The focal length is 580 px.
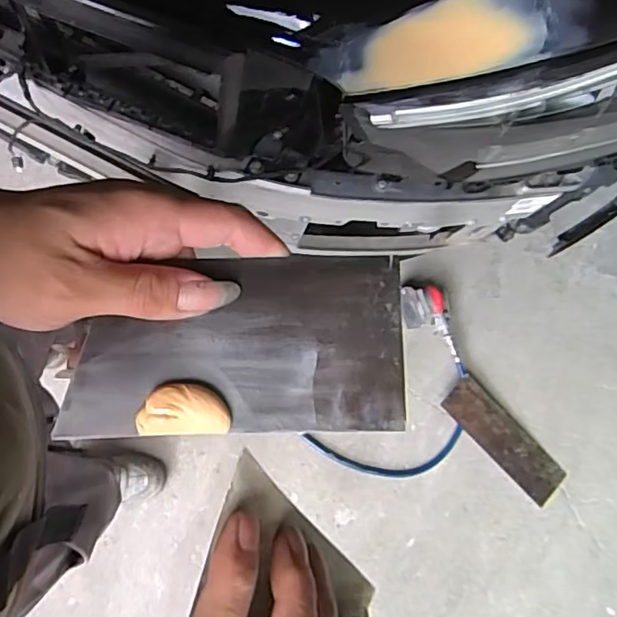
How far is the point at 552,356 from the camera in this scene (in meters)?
1.464

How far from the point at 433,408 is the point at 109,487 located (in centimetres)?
91.0

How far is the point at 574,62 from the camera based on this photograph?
0.588 meters

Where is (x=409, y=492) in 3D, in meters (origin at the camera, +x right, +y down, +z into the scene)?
(0.212, 0.397, 1.355)

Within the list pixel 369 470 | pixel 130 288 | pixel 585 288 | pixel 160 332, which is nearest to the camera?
pixel 130 288

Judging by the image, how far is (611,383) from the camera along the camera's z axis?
1500 millimetres

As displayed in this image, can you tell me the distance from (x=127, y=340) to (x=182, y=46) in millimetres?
445

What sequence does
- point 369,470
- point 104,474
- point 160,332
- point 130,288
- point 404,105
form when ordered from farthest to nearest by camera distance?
point 369,470, point 104,474, point 404,105, point 160,332, point 130,288

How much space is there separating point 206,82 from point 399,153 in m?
0.357

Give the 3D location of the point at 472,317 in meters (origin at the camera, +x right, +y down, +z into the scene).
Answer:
(0.387, 0.012, 1.466)

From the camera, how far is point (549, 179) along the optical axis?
864mm

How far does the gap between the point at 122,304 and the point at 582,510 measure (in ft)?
4.681

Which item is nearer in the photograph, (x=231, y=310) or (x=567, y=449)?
(x=231, y=310)

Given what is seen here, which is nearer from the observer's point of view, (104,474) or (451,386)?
(104,474)

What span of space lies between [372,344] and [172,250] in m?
0.095

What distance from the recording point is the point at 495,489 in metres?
1.386

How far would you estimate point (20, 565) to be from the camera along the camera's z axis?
410 mm

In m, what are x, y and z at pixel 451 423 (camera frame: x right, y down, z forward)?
(0.312, 0.250, 1.383)

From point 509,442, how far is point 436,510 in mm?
228

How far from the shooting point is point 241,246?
247 millimetres

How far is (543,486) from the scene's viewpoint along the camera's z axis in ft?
4.601

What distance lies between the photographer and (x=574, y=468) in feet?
4.669

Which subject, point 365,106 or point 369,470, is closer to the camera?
point 365,106
